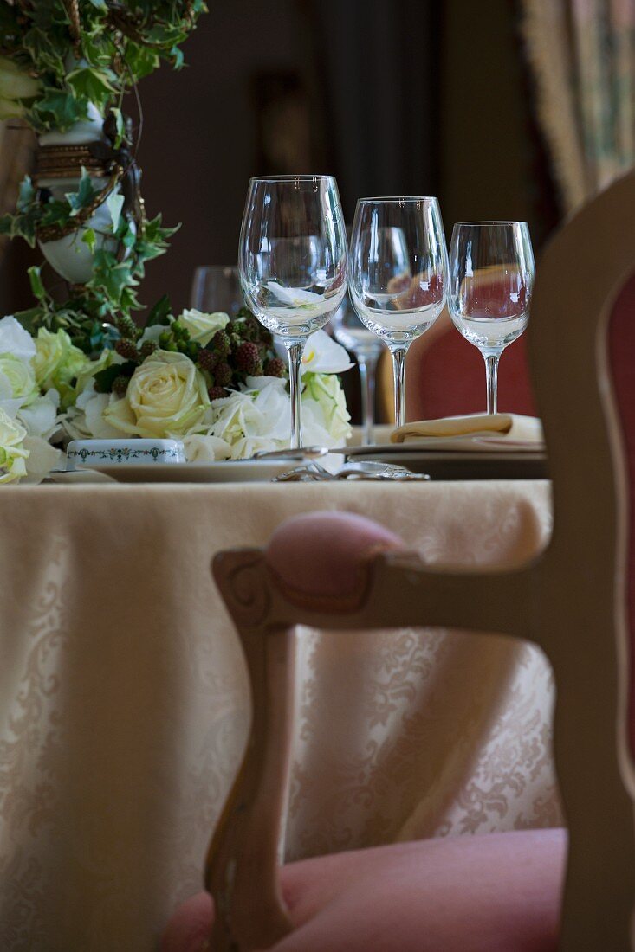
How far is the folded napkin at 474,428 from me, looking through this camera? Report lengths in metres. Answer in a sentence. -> Judging by eye, the folded napkin at 474,428 is 1.55 m from the camera.
